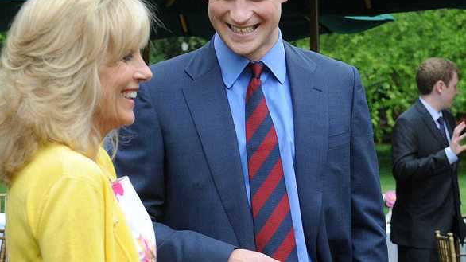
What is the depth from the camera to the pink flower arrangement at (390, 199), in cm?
860.2
